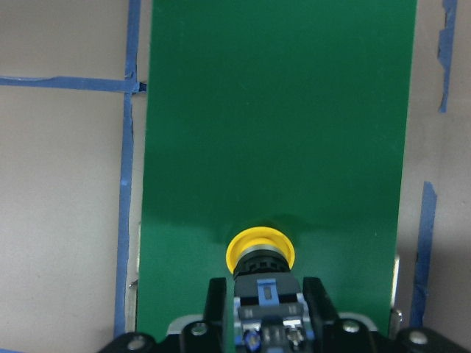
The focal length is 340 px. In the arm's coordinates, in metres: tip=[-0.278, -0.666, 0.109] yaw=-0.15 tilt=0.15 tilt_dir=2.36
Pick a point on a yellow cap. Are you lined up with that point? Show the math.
Yellow cap: pixel (257, 235)
Where the gripper would land: (263, 300)
Error right in the image ≈ -0.005 m
Error up in the image ≈ 0.025 m
Image right, in the arm's axes = (cos(yaw), sin(yaw)) = (cos(-0.15), sin(-0.15)) = (0.989, -0.149)
Image up, in the arm's axes = (-sin(yaw), cos(yaw)) = (0.149, 0.989)
Move = error right × image right + error up × image up = -0.005 × (0.989, -0.149) + 0.025 × (0.149, 0.989) = (-0.001, 0.025) m
Goal = tip + move = (-0.278, -0.666) + (-0.001, 0.025) = (-0.279, -0.641) m
Distance to move = √((-0.001)² + 0.025²) = 0.025 m
Lined up (within 0.02 m)? 0.025 ≥ 0.02, so no
